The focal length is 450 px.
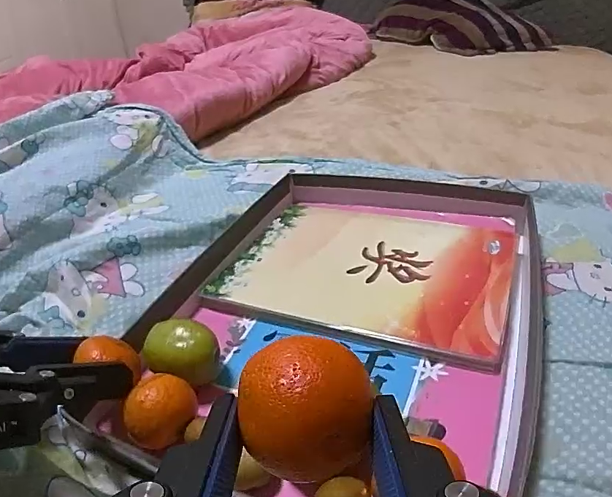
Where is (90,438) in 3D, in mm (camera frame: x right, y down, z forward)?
(-112, 95, 198)

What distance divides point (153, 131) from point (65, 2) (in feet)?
7.997

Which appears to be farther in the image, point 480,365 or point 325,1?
point 325,1

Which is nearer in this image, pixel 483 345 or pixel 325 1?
pixel 483 345

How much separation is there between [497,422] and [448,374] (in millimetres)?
41

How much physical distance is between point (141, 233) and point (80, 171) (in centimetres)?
18.1

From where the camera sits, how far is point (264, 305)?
0.294m

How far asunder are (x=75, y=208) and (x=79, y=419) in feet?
0.993

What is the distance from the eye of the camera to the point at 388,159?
0.516 m

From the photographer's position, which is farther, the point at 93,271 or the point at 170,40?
the point at 170,40

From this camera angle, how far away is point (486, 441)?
0.193 m

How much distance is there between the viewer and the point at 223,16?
195.1 centimetres

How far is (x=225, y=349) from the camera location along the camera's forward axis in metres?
0.277

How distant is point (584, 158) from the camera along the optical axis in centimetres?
48.2

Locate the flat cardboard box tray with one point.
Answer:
(532, 259)

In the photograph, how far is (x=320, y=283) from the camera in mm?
307

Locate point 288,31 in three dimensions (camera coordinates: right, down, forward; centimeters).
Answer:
(-4.9, -62.4, 118.8)

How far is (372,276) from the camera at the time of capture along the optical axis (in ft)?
1.004
